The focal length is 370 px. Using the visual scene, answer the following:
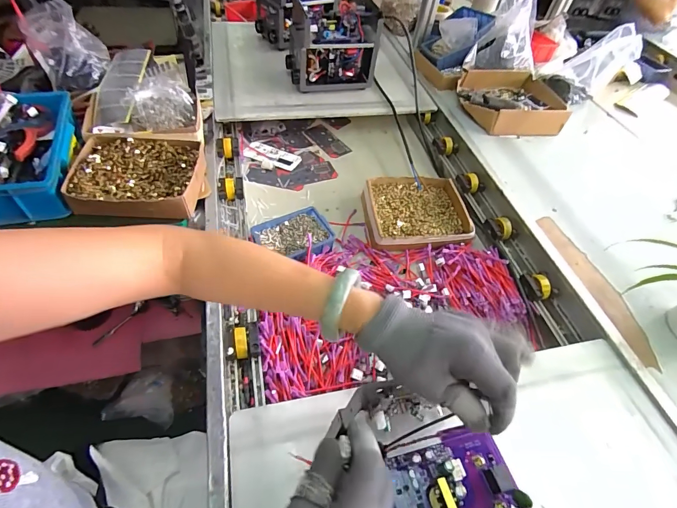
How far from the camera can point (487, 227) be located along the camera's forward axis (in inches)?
31.09

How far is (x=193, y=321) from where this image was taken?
986 millimetres

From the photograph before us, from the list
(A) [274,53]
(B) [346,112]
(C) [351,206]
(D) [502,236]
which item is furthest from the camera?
(A) [274,53]

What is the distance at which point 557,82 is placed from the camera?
3.615ft

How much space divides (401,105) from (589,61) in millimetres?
588

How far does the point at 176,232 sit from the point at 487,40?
3.716 feet

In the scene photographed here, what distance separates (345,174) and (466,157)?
33.0 centimetres

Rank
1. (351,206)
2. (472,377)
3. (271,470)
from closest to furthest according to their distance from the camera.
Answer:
(472,377)
(271,470)
(351,206)

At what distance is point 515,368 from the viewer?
1.052ft

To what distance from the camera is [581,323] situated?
65.4cm

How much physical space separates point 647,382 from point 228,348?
630 millimetres

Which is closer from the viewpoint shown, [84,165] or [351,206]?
[84,165]

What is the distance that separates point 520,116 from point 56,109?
105.4 centimetres

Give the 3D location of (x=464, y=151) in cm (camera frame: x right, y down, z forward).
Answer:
(33.5, -27.4, 97.7)

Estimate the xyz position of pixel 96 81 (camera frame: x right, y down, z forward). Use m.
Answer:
(-0.561, -0.399, 0.823)

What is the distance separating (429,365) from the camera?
29.6 centimetres

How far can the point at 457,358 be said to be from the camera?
293 millimetres

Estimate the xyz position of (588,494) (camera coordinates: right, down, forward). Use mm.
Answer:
(313, 300, 475)

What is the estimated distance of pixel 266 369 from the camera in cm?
57.1

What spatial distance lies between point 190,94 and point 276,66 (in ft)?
1.19

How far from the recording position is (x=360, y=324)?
0.33 meters

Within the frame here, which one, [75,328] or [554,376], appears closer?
[554,376]

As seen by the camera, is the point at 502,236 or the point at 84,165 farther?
the point at 502,236
